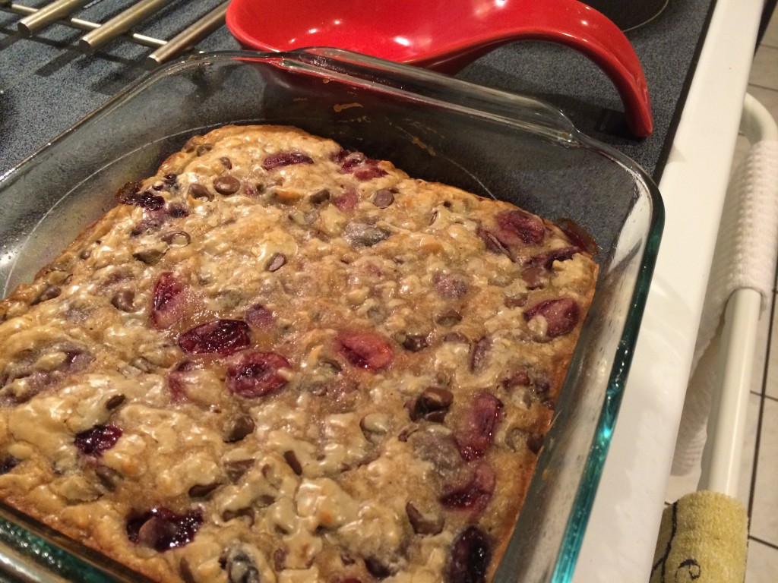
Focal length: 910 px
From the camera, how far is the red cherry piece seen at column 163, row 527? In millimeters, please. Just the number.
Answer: 268
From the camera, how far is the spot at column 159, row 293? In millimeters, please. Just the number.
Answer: 323
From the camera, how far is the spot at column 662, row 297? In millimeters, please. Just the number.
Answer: 333
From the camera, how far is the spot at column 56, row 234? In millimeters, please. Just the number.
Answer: 359
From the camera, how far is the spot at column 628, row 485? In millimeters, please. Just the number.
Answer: 284
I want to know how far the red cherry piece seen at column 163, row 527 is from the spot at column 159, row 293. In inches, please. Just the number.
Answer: 3.5
